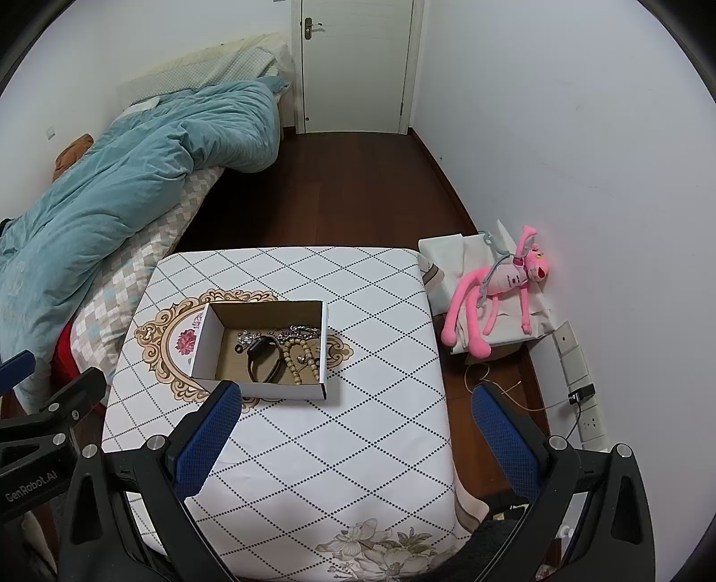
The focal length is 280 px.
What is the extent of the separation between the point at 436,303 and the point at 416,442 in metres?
0.54

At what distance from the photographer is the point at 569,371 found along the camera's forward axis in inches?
23.37

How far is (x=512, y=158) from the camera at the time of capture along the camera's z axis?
78.0cm

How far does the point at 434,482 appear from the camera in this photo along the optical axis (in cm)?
30.0

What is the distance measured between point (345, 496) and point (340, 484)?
0.057 feet

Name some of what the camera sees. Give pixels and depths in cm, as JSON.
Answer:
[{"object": "pink plush toy", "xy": [497, 287], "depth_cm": 76.3}]

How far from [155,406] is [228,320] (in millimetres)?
194

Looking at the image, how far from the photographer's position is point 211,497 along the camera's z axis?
0.27 metres

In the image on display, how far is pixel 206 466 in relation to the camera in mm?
70

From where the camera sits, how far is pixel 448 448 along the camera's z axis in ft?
1.07

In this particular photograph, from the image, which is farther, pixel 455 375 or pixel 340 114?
pixel 340 114

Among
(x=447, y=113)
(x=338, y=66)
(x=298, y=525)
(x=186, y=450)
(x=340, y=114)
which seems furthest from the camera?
(x=340, y=114)

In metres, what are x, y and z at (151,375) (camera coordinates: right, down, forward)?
(-0.344, 0.120, 0.360)

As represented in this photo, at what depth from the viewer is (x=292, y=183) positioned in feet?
4.83

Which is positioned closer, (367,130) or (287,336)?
(287,336)

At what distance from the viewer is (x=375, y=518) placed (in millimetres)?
272

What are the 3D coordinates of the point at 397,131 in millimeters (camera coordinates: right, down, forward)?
(355, -1466, 2003)

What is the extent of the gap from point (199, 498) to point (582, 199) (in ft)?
3.28
